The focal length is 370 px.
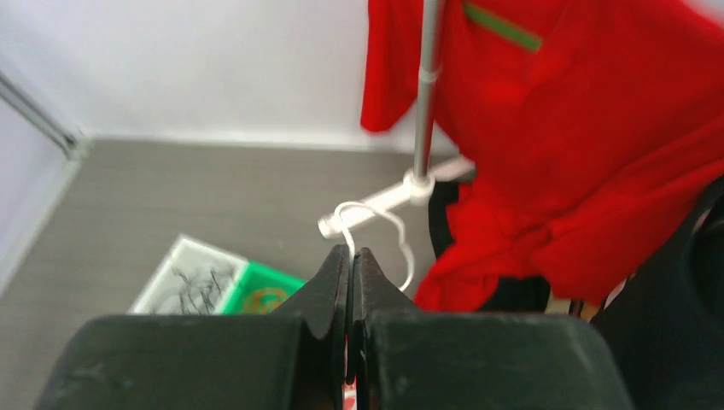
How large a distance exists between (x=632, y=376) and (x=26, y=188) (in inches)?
39.66

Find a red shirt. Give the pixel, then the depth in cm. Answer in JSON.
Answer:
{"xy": [546, 128], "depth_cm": 33.9}

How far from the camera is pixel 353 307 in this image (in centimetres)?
8.7

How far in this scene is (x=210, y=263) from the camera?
55.8cm

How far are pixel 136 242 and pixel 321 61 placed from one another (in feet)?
1.476

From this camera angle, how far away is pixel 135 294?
60.1 cm

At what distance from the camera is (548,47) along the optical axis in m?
0.291

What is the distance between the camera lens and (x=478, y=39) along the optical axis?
363 millimetres

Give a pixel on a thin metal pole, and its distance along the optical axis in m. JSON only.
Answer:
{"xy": [423, 85], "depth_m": 0.445}

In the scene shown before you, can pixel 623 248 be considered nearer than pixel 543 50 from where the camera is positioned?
No

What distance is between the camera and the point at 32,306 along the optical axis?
0.604 meters

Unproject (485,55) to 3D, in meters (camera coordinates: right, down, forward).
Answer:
(0.127, -0.153, 0.365)

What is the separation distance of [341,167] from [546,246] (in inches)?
15.75

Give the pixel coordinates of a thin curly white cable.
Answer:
(369, 205)

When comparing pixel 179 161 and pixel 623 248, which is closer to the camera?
pixel 623 248

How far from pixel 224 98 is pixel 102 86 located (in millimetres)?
233

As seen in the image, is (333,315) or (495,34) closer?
(333,315)

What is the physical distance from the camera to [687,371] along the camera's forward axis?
181 millimetres

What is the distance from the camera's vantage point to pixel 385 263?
0.600 m

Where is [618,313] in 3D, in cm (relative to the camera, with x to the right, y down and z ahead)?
(18.3, 7.3, 25.6)
